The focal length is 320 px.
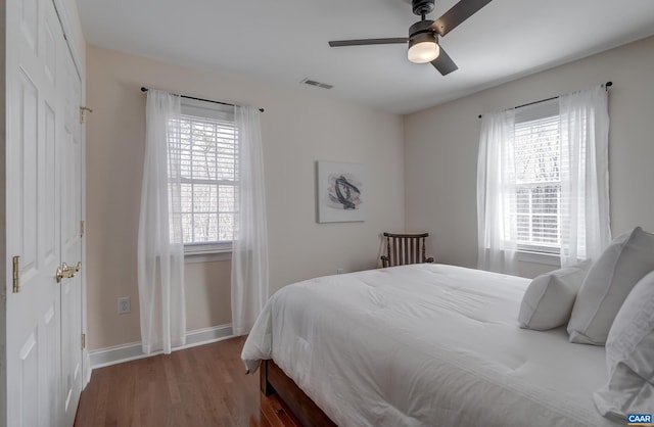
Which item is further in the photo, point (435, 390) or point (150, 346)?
point (150, 346)

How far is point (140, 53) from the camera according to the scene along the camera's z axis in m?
2.70

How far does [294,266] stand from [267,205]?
75cm

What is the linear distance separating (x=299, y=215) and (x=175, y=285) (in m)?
1.45

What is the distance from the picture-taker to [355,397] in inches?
50.0

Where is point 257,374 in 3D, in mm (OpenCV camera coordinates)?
(-530, 1217, 2412)

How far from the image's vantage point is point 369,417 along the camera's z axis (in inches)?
47.3

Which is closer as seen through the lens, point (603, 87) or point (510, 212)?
point (603, 87)

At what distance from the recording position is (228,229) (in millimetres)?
3113

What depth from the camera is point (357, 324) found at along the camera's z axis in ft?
4.61

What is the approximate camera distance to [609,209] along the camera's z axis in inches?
103

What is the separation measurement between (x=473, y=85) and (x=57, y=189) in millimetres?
3598

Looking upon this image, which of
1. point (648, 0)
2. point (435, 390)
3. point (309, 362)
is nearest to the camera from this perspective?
point (435, 390)

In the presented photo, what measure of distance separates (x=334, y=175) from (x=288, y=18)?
6.20 ft

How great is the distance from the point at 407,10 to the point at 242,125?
176cm

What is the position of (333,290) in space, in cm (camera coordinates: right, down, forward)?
(4, 45, 185)

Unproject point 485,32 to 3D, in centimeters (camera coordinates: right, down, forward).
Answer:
(118, -134, 236)

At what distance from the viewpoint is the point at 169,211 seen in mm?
2738

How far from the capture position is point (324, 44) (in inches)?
100

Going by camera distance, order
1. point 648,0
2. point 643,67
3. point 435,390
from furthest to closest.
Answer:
point 643,67, point 648,0, point 435,390

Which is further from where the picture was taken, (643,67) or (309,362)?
(643,67)

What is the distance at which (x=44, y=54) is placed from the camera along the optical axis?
1.26m

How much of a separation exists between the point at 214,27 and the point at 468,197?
3.03m
